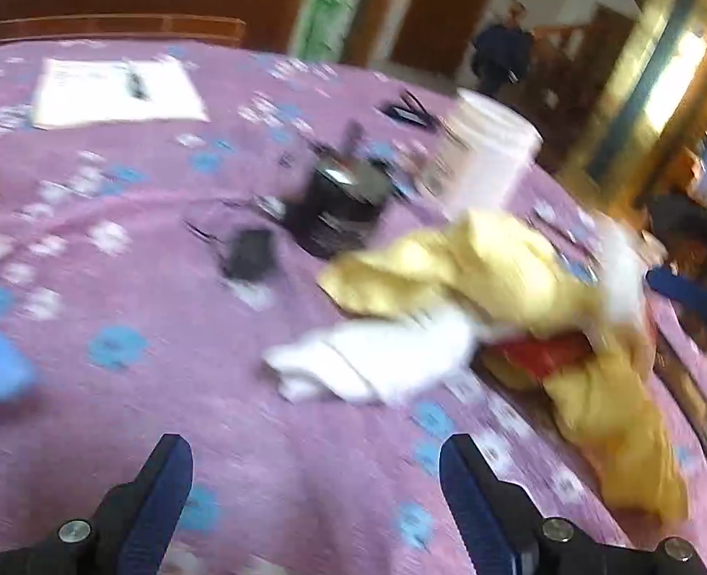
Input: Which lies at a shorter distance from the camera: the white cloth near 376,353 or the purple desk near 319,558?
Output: The purple desk.
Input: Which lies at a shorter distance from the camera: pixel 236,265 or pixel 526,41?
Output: Pixel 236,265.
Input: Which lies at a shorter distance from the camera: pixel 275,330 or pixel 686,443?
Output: Pixel 275,330.
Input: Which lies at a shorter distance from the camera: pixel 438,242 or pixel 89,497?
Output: Pixel 89,497.
